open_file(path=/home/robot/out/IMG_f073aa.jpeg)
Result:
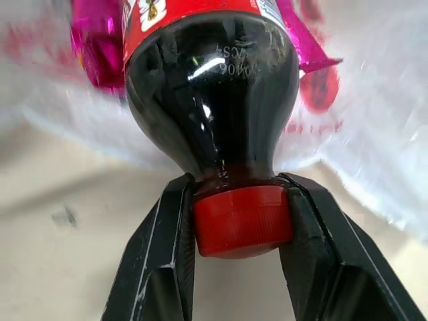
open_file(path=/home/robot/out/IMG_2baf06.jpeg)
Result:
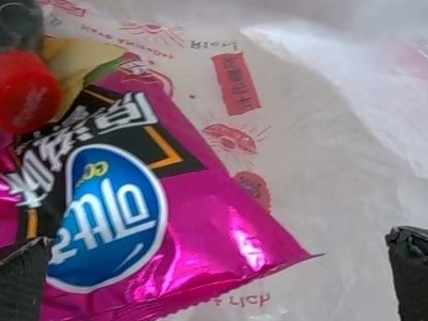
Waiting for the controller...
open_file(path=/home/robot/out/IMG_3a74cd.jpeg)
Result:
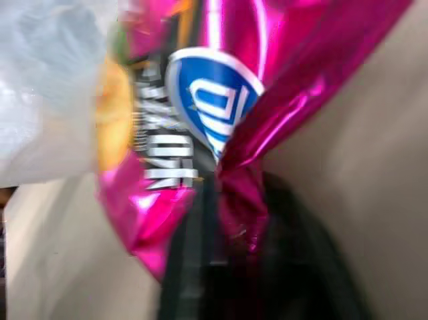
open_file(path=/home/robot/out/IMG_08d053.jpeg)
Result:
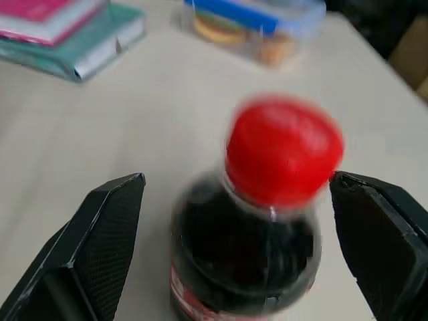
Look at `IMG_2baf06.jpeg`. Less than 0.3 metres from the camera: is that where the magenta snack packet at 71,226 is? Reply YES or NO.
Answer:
YES
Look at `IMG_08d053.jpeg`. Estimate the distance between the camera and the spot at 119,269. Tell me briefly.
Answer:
Approximately 0.076 metres.
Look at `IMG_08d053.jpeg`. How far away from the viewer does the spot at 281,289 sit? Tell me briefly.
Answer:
Estimated at 0.094 metres.
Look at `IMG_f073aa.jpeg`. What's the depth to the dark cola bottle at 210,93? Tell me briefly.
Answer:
0.076 metres or so.
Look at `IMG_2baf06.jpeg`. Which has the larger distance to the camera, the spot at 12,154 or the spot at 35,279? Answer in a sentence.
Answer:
The spot at 12,154, it's more distant.
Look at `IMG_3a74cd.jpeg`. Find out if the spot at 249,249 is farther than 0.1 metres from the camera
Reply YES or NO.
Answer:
NO
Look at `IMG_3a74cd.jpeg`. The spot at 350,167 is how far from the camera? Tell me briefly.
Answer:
0.085 metres, roughly.
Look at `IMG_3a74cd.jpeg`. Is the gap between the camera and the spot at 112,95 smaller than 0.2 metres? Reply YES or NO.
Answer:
YES
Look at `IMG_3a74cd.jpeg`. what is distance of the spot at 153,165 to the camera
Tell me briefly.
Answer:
0.102 metres from the camera.
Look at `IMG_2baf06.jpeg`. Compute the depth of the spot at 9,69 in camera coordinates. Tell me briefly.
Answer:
Around 0.147 metres.
